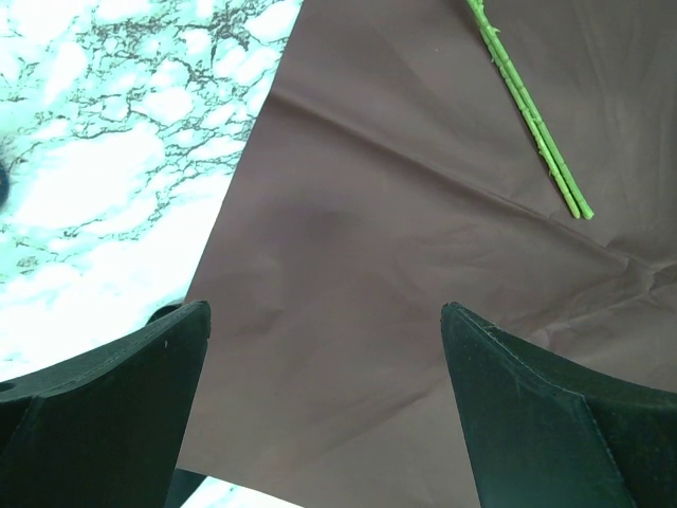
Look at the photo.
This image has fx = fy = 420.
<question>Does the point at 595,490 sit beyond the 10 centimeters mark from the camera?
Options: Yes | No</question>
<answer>No</answer>
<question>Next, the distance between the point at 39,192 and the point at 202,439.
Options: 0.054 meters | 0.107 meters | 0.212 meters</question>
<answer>0.212 meters</answer>
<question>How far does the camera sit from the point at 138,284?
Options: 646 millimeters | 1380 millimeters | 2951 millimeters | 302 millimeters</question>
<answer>302 millimeters</answer>
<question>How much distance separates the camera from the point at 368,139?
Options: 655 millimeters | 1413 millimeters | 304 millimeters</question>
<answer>304 millimeters</answer>
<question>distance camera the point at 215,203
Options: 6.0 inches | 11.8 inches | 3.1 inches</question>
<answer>11.8 inches</answer>
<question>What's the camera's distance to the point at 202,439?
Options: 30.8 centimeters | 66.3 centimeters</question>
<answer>30.8 centimeters</answer>
